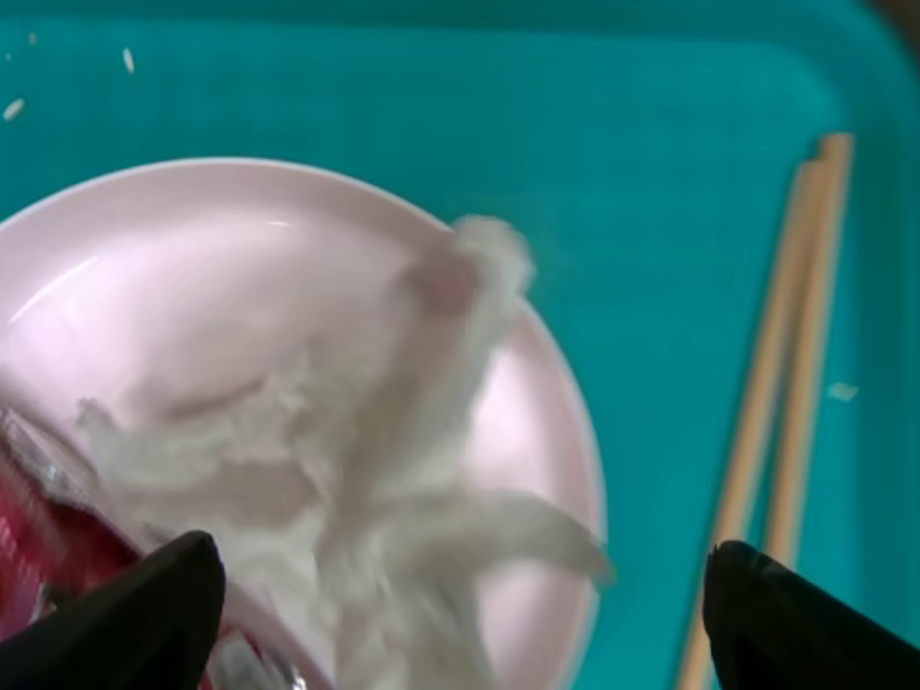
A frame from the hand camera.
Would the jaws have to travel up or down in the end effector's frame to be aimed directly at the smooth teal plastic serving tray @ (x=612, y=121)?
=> The gripper should go up.
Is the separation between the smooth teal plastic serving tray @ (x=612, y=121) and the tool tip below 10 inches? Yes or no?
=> Yes
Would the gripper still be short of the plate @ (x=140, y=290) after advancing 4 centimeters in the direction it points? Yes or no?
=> Yes
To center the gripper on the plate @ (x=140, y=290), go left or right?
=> Should be left.
